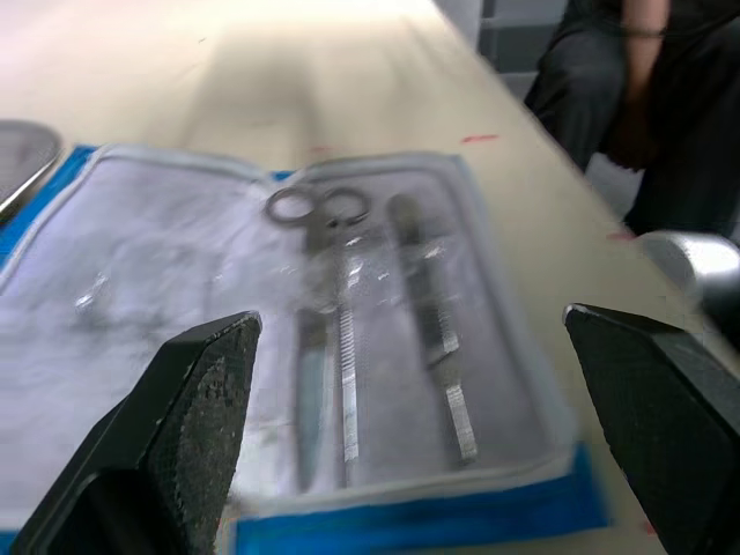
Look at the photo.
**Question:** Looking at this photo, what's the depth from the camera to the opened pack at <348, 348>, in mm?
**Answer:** 135mm

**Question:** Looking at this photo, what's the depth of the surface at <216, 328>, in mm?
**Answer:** 83mm

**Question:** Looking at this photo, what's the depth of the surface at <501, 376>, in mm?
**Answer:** 127mm

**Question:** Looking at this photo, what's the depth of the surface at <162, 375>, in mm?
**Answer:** 67mm

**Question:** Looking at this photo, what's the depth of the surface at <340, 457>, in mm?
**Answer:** 111mm

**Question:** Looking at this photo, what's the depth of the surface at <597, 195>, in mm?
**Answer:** 206mm

